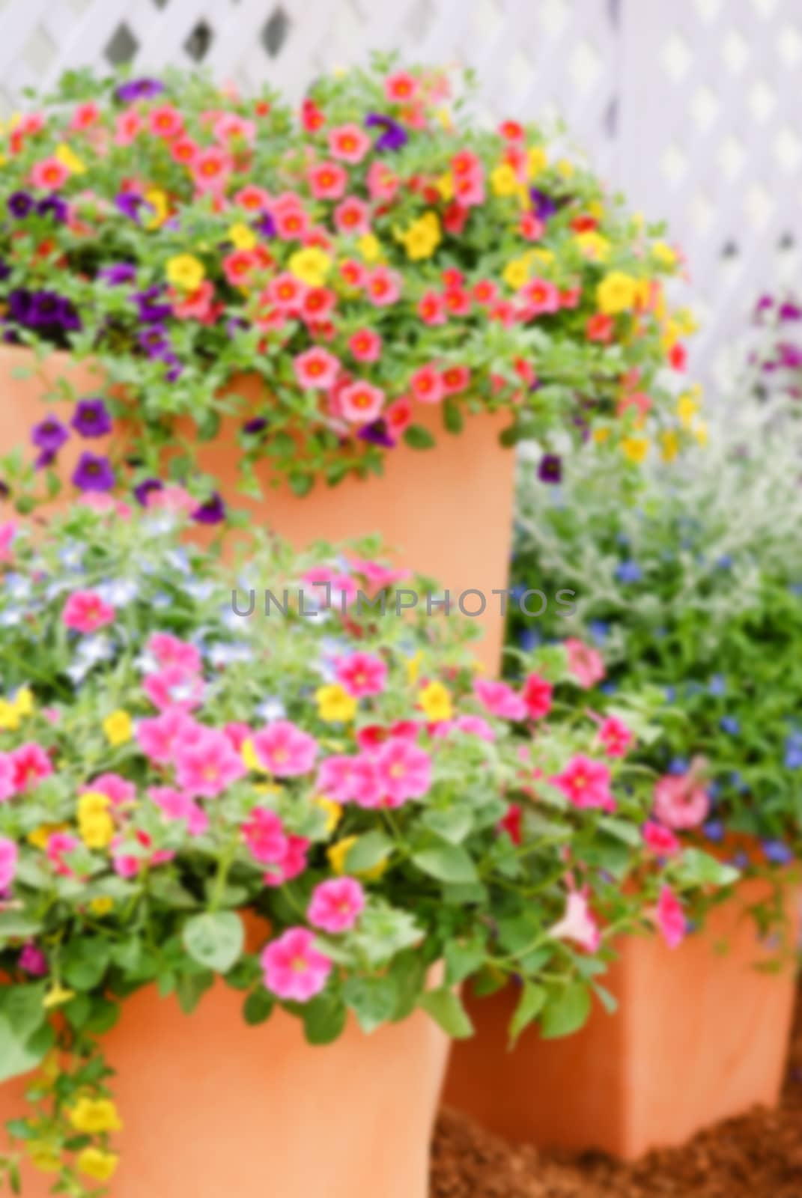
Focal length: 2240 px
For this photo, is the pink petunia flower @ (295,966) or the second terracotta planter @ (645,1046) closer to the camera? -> The pink petunia flower.
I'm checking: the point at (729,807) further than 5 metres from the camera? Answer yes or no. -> No.
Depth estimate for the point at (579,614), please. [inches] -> ~92 inches.
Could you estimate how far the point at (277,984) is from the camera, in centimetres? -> ~154 centimetres.
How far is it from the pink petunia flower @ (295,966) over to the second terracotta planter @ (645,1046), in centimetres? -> ~88 centimetres.
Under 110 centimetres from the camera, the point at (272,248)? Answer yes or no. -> No.
